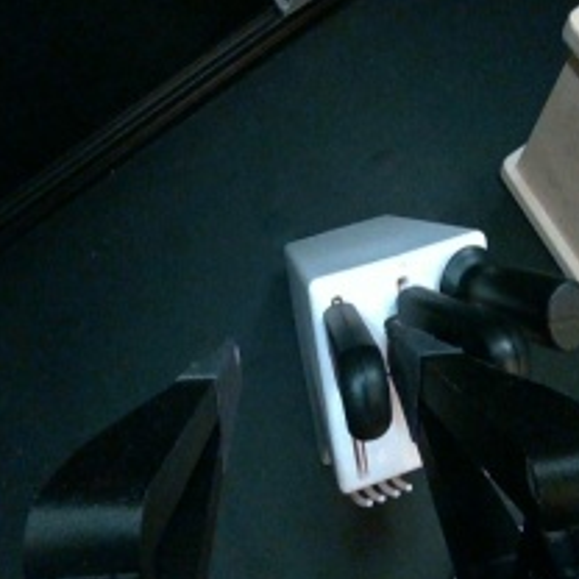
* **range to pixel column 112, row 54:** 309 mm
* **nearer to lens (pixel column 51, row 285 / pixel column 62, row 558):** pixel column 62, row 558
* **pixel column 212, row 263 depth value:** 321 mm
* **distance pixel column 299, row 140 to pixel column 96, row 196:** 164 mm
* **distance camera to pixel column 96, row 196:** 350 mm
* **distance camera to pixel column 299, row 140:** 340 mm
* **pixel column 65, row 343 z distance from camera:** 318 mm
